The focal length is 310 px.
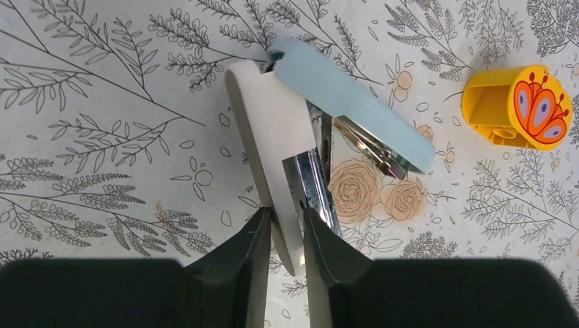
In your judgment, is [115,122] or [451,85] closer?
[115,122]

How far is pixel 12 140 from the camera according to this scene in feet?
0.405

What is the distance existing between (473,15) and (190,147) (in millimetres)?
186

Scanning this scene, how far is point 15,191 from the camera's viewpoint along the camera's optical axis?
0.127 metres

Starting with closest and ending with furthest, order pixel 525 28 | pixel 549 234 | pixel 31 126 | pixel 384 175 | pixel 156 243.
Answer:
pixel 31 126
pixel 156 243
pixel 384 175
pixel 525 28
pixel 549 234

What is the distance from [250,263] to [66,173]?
0.101 metres

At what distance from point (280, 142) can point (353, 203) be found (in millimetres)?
76

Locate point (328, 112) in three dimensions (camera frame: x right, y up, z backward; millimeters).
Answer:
(17, 22, -134)

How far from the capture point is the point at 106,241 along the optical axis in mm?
142

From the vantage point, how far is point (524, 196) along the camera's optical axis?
24.3 cm

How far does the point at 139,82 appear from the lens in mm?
136

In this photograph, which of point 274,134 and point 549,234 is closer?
point 274,134

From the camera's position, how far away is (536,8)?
0.211m

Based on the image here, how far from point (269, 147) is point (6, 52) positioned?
10.4 centimetres

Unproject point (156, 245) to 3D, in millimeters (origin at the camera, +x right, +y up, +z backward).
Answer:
(-64, -39, -150)

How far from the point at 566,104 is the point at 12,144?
289 mm

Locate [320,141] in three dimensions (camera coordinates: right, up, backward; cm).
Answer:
(1.6, 1.2, -16.5)

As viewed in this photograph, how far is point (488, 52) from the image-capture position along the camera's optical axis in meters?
0.203

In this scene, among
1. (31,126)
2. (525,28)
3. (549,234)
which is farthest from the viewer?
(549,234)

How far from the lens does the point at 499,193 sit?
232 millimetres

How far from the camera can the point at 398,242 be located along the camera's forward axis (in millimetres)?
204

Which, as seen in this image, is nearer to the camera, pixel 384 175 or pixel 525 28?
pixel 384 175

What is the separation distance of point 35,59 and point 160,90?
45 mm
